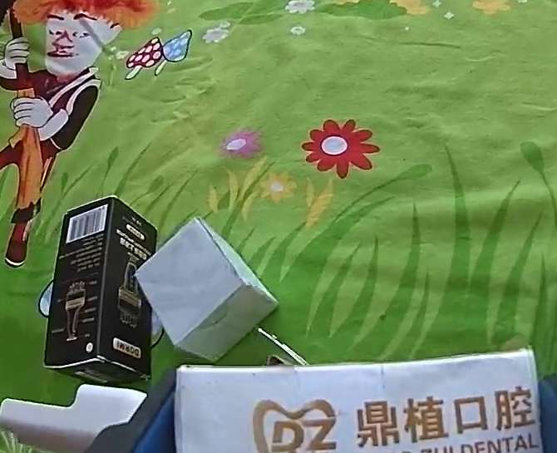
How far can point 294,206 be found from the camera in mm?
247

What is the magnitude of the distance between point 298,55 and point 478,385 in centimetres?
24.1

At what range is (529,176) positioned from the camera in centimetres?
20.1

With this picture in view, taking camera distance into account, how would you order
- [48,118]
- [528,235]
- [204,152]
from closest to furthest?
[528,235] < [204,152] < [48,118]

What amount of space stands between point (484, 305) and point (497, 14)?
6.64 inches

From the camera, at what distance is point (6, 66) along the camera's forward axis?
1.240 ft

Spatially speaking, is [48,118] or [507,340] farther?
[48,118]

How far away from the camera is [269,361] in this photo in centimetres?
21.6

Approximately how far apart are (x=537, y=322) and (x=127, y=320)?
17.9cm

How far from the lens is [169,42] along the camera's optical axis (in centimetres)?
36.7

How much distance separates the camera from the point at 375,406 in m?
0.10

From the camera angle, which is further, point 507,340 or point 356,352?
point 356,352

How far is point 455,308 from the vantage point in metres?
0.19

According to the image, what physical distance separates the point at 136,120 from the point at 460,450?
300 millimetres

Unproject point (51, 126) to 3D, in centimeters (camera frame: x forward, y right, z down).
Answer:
(37.8, -18.5, -7.9)

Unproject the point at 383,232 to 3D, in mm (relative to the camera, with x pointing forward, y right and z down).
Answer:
(220, 46, 2)

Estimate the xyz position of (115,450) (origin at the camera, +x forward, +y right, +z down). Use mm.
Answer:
(87, -32, 41)

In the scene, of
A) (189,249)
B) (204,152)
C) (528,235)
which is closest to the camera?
(528,235)

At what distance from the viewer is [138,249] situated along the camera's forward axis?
0.840 feet

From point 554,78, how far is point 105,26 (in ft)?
1.17

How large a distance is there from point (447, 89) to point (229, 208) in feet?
0.41

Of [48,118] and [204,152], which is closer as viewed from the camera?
[204,152]

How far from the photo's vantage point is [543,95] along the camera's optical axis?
0.21 metres
